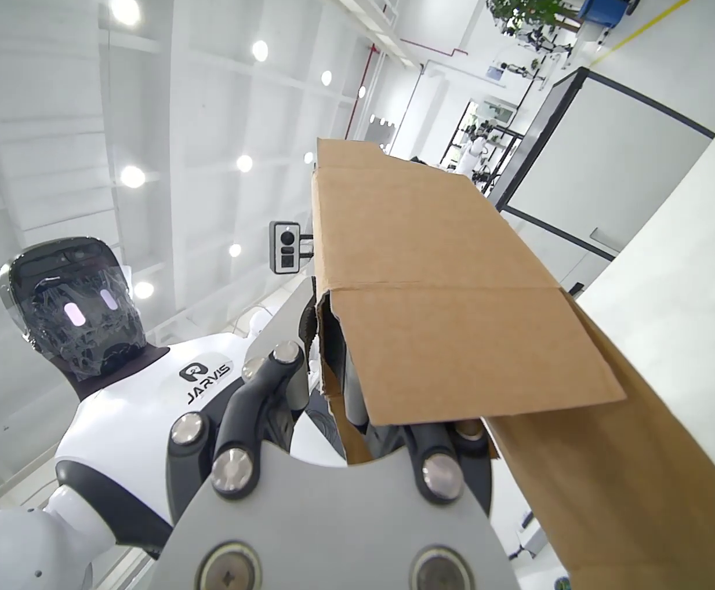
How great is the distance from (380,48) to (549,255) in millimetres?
7293

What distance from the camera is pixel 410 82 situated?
611.0 centimetres

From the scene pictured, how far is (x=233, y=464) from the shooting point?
2.27 inches

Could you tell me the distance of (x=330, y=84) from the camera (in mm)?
5576

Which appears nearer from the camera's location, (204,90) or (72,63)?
(72,63)

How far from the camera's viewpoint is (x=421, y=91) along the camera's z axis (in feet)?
19.93

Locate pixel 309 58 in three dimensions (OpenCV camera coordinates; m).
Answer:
(-0.888, -4.280, 4.732)

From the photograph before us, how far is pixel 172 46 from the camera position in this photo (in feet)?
9.29

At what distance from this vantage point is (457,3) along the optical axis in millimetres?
4987

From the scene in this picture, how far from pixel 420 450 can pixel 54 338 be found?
52.4 cm

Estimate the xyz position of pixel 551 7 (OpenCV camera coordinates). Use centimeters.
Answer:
(250.2, -368.1, 321.6)

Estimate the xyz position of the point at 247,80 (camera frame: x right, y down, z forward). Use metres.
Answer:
(-1.745, -3.350, 4.069)

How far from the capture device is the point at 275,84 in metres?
4.57

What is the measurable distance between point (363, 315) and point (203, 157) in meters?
4.92

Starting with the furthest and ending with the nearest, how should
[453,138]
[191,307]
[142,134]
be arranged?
1. [453,138]
2. [191,307]
3. [142,134]

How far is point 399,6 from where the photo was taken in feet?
17.62

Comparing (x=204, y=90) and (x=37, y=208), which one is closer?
(x=37, y=208)

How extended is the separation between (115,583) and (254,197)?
6200 millimetres

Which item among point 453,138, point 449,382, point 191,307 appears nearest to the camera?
point 449,382

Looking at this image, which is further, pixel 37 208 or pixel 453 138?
pixel 453 138

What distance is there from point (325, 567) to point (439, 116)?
7559 mm

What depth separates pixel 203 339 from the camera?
0.44 meters

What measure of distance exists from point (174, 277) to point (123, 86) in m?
2.54
